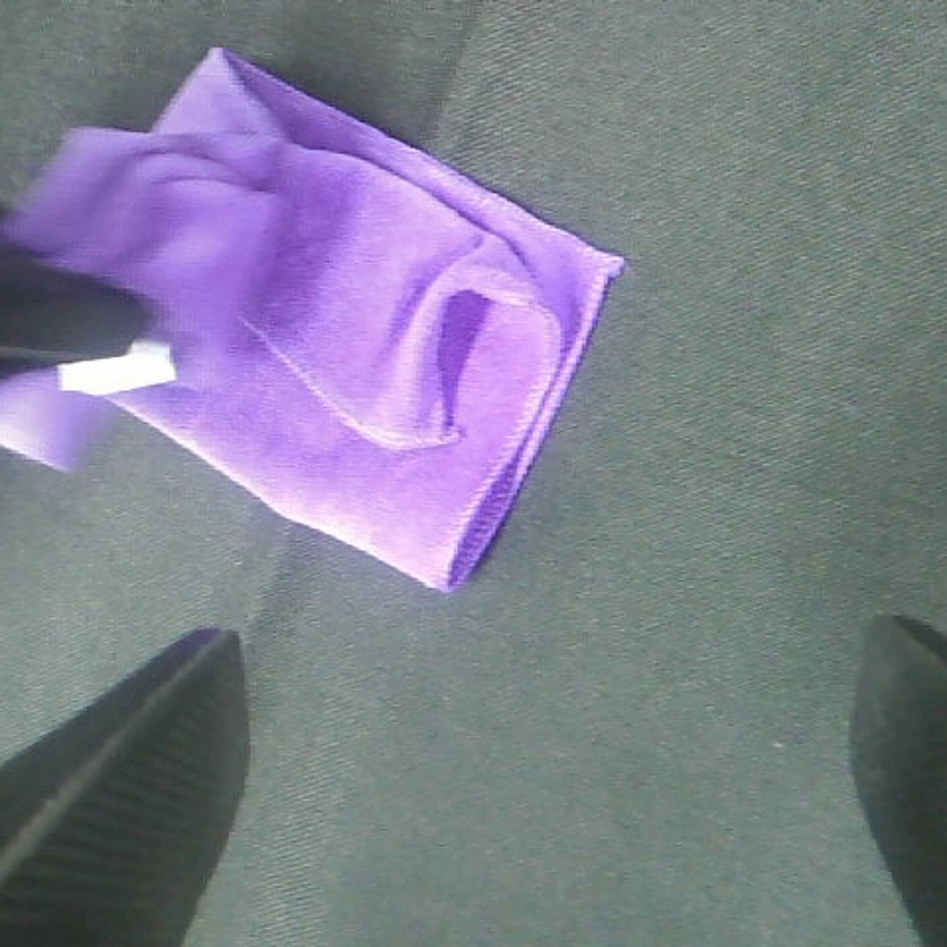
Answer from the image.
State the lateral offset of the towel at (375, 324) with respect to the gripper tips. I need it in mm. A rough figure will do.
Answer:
53 mm to the left
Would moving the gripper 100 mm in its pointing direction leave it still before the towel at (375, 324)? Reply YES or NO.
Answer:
YES
